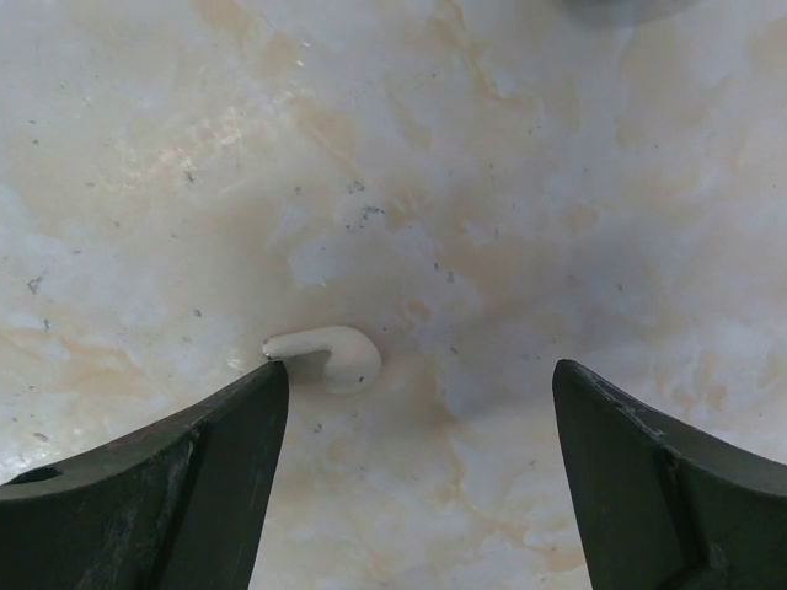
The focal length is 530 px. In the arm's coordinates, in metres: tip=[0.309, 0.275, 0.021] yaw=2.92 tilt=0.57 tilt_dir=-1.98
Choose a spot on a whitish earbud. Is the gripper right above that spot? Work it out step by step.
Whitish earbud: pixel (352, 365)
Spot straight below the gripper: (418, 363)
Gap right in the image: about -0.019 m
Gap up in the image: about 0.000 m
Image right, in the arm's axes = (cos(yaw), sin(yaw)) = (cos(2.92), sin(2.92)) = (-0.976, 0.220)
Image up, in the arm's axes = (-sin(yaw), cos(yaw)) = (-0.220, -0.976)
Move = gap right * image right + gap up * image up = -0.019 * (-0.976, 0.220) + 0.000 * (-0.220, -0.976) = (0.019, -0.004) m
Goal = tip + move = (0.309, 0.275) + (0.019, -0.004) = (0.328, 0.271) m
Distance to move = sqrt(0.019^2 + (-0.004)^2) = 0.019 m
Lined up (within 0.02 m)? 0.019 < 0.02, so yes
